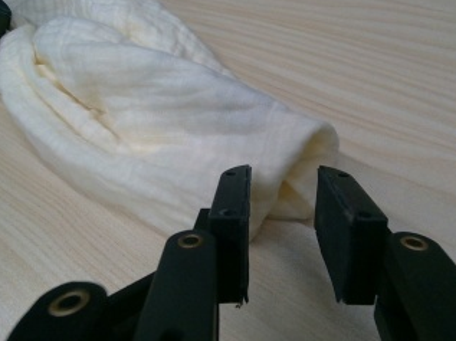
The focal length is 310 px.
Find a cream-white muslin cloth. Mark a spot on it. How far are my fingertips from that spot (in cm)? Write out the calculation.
Where the fingertips would meet: at (277, 192), depth ~ 11.2 cm
Cream-white muslin cloth: at (137, 117), depth ~ 13.6 cm
Ahead = object depth - fingertip depth = 13.6 - 11.2 = 2.4 cm
Right of the fingertips ~ -5.9 cm
Down from the fingertips ~ -3.1 cm
Distance = sqrt(ahead**2 + right**2 + down**2) = sqrt(2.4**2 + (-5.9)**2 + (-3.1)**2) = 7.1 cm
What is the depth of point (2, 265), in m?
0.14
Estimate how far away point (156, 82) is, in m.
0.13
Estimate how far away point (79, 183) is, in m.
0.14
